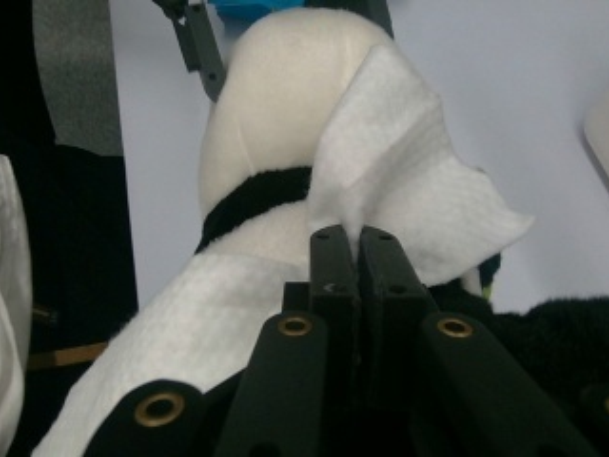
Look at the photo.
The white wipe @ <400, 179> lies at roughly 13 cm from the camera.
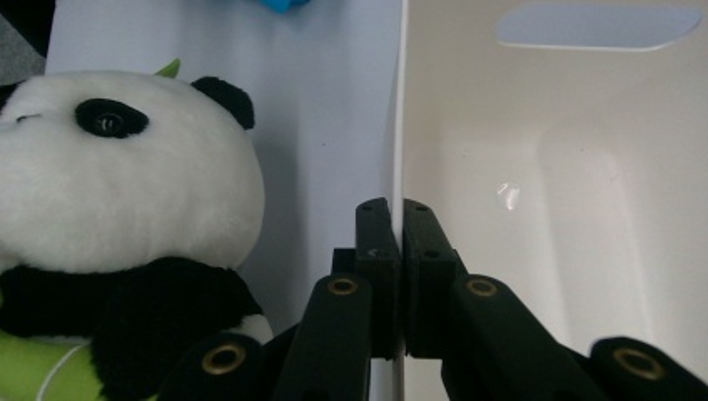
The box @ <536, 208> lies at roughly 23 cm from the camera.
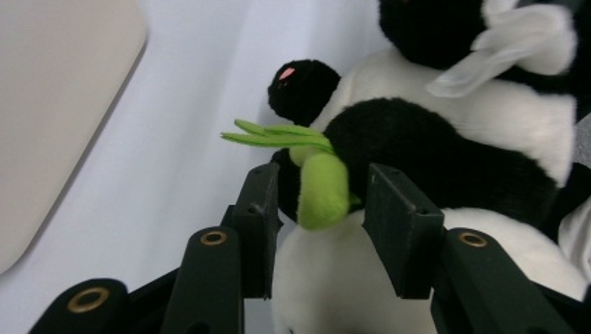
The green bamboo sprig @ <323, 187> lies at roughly 12 cm from the camera.
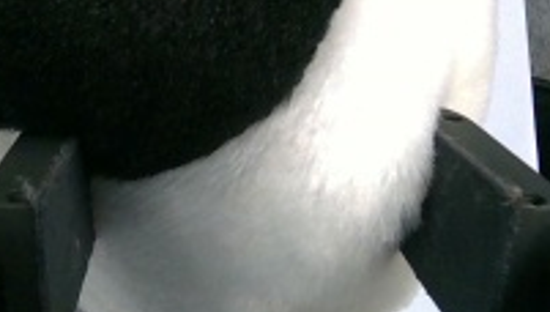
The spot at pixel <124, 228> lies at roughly 9 cm from the camera.
